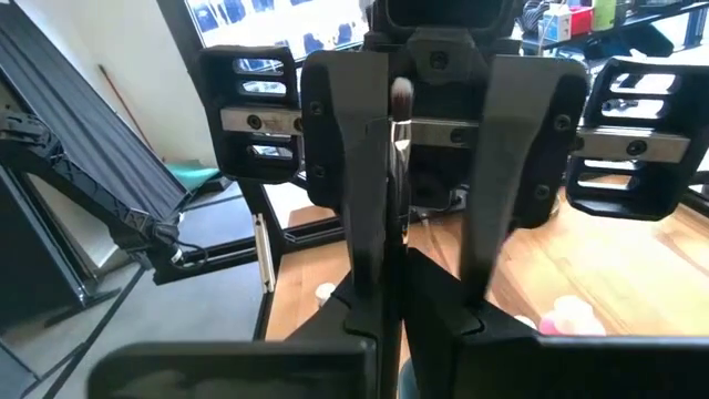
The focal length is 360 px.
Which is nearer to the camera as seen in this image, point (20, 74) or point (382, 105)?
point (382, 105)

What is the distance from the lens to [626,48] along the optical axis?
8.094ft

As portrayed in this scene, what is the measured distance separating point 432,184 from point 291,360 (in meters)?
0.13

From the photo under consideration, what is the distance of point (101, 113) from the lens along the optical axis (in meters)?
2.69

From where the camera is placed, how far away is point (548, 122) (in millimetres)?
112

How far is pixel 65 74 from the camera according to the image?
8.156ft

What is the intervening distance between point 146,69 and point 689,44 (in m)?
4.86

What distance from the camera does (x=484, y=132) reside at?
0.320 feet

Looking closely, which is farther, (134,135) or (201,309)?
(134,135)

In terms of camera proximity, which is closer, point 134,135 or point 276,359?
point 276,359

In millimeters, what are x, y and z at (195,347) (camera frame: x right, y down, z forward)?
(-16, 14, 35)

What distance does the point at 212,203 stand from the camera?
3.28 m

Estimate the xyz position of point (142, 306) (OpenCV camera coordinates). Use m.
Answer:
(-1.343, 0.653, 2.179)

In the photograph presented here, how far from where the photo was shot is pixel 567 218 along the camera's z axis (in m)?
0.64

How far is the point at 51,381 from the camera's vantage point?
1805mm

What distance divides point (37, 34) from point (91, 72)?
0.75 metres

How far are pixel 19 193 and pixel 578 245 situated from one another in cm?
286.9

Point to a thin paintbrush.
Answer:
[398, 111]
